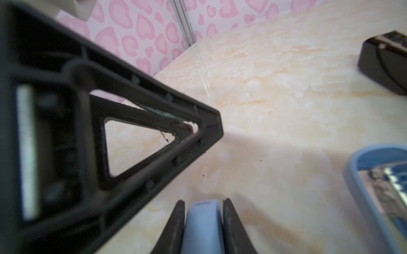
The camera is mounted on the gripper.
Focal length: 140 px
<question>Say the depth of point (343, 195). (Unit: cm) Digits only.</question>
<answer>9.0</answer>
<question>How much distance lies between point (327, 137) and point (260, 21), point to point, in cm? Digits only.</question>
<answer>46.2</answer>
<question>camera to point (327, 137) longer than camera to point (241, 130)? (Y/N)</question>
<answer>N</answer>
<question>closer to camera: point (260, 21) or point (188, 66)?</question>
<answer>point (188, 66)</answer>
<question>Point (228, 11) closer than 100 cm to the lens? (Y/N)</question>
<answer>Y</answer>
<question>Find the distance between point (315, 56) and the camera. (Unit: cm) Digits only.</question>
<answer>20.6</answer>
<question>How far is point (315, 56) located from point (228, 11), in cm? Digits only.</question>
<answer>40.9</answer>
